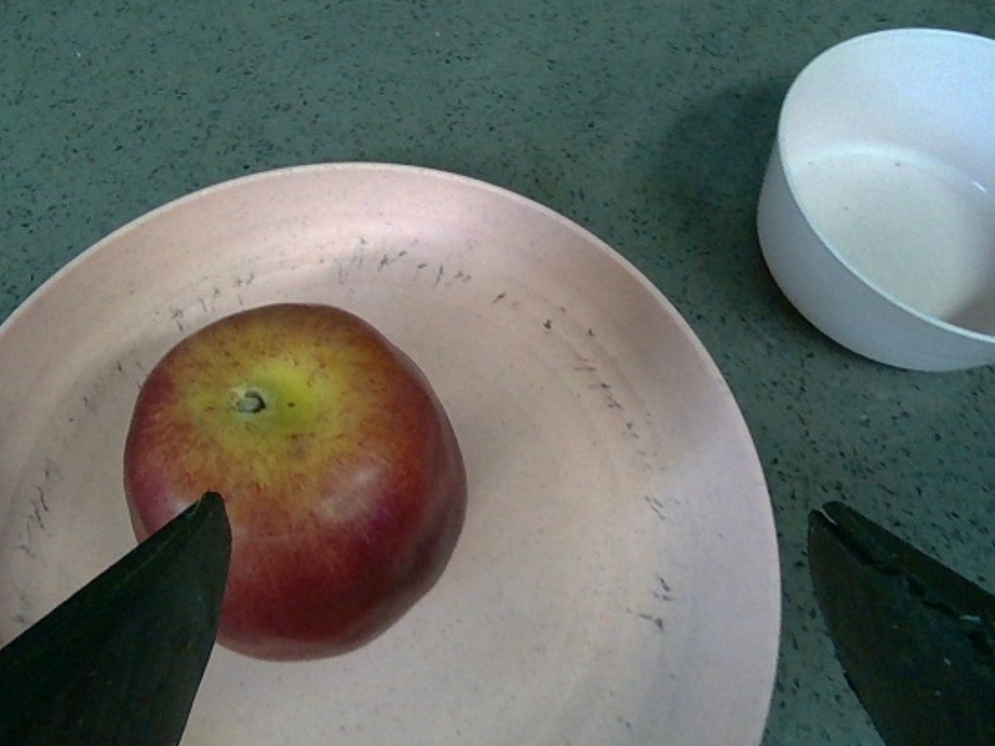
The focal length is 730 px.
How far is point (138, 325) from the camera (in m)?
0.224
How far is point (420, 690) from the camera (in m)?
0.187
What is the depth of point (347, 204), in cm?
23.5
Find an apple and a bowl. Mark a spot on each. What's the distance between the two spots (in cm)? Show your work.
Apple: pixel (287, 407), depth: about 14.4 cm
Bowl: pixel (896, 193), depth: about 26.6 cm
Gap across the image: about 21.1 cm
Depth gap = 26.6 - 14.4 = 12.2 cm
Straight-line distance = sqrt(gap across the image^2 + depth gap^2) = sqrt(21.1^2 + 12.2^2) = 24.4 cm
